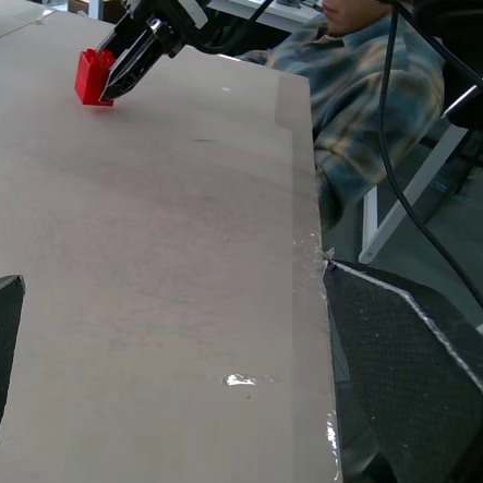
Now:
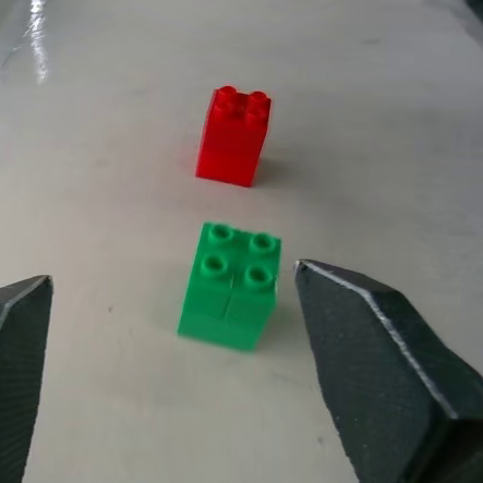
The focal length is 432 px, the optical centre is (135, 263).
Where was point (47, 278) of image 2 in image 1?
on the gripper
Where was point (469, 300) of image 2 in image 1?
[100, 345]
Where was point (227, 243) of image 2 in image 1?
moved
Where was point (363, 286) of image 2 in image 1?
on the gripper
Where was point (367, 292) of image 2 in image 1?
on the gripper
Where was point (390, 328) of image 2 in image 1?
on the gripper
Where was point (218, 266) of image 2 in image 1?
moved
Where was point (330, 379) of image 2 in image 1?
on the gripper
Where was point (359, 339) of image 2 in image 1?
on the gripper
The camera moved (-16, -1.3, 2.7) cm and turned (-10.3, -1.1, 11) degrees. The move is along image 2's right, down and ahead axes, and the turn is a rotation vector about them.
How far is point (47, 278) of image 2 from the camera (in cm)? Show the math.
In image 1: it moves with the camera, so can't triangulate
Depth ≈ 10.4 cm
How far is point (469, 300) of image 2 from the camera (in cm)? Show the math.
In image 1: (100, 345)
Lens distortion: too large to triangulate
Depth ≈ 19.2 cm
